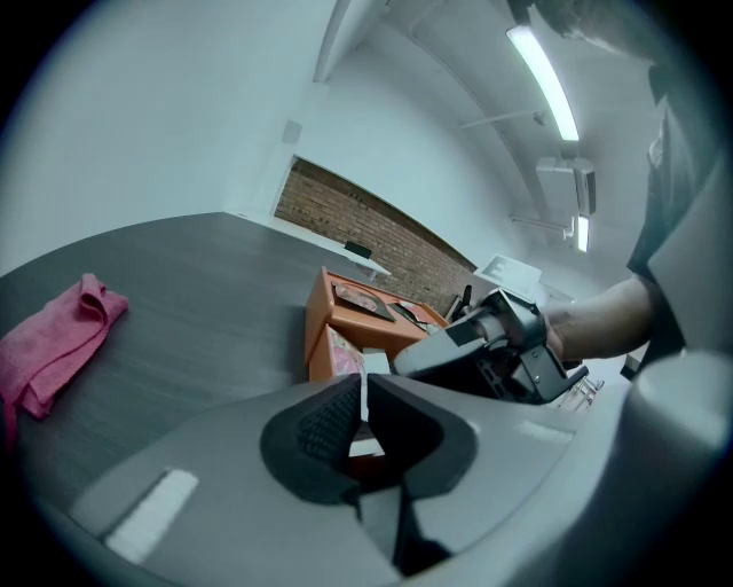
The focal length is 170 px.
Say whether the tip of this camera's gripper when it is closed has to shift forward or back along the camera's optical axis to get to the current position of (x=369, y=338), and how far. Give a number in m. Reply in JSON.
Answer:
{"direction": "forward", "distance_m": 0.076}

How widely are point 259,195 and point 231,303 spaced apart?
151.3 cm

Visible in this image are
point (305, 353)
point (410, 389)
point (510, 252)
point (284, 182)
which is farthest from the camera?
point (510, 252)

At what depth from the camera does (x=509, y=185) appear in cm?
220.8

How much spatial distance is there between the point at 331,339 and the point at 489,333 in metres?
0.14

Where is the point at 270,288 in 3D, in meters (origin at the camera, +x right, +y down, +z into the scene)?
(-0.180, -0.007, 0.309)

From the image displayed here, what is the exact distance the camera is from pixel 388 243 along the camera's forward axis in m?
2.17

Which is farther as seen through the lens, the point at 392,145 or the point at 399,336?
the point at 392,145

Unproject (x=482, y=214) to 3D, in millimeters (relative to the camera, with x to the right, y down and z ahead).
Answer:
(1909, -1243, 2337)

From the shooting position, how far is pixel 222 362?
134 mm

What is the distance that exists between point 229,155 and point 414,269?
2.38 m

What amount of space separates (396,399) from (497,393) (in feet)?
0.39

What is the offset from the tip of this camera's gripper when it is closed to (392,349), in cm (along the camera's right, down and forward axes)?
(2.6, 1.6, 9.3)

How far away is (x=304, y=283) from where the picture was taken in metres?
0.40

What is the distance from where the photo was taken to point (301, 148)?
50.75 inches

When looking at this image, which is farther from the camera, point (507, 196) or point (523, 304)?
point (507, 196)

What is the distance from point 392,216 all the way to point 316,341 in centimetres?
212.2

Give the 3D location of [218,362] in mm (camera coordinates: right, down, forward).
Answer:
(-142, 69, 131)

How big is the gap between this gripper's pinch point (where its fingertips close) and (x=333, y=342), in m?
0.06

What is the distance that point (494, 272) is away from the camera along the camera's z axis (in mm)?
155

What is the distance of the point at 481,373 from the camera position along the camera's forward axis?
132 millimetres

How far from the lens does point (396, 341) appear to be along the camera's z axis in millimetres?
201

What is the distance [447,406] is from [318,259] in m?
0.69

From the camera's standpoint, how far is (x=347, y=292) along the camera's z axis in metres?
0.23

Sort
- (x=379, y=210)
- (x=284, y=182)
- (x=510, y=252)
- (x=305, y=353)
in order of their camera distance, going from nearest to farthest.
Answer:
1. (x=305, y=353)
2. (x=284, y=182)
3. (x=379, y=210)
4. (x=510, y=252)

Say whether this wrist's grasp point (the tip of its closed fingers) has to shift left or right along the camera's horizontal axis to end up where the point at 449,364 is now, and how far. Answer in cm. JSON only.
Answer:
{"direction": "right", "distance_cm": 6.0}

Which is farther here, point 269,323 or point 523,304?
point 269,323
